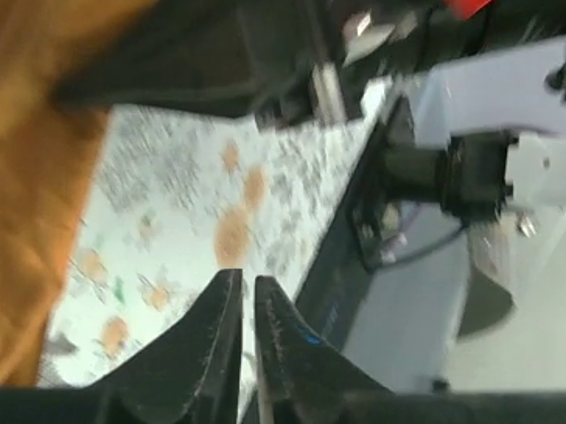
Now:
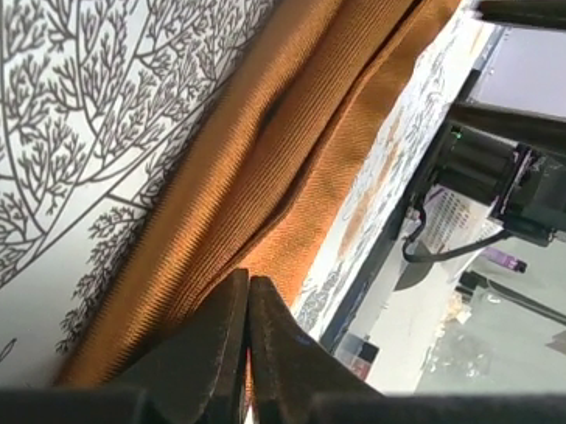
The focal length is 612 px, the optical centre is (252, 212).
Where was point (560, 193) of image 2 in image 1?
[486, 171]
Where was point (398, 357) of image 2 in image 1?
hidden
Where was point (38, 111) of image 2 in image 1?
out of view
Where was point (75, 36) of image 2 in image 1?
out of view
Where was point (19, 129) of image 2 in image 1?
out of view
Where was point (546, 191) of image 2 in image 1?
[475, 174]
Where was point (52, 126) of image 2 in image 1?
out of view
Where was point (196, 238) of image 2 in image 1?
out of view
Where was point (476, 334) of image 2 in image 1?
out of view
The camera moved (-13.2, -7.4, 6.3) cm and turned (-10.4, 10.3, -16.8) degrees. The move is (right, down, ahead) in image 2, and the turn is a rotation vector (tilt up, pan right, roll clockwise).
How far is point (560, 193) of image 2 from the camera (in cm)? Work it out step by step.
In image 1: (486, 171)
Lens distortion: small
Corrected for the turn = (486, 171) rotated by (10.4, -10.3, 16.8) degrees = (389, 116)
Parallax in x = 389 - 560 = -171 px
Pixels from centre = 389 - 252 = 137 px
Depth = (focal length * move right - pixels from centre * move ahead) / parallax = (612 * (-13.2) - 137 * 6.3) / (-171) = (-8078.4 - 863.1) / (-171) = -8941.5 / (-171) = 52.3 cm
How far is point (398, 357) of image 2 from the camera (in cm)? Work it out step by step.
In image 1: hidden, so can't triangulate
Depth ~ 258.8 cm
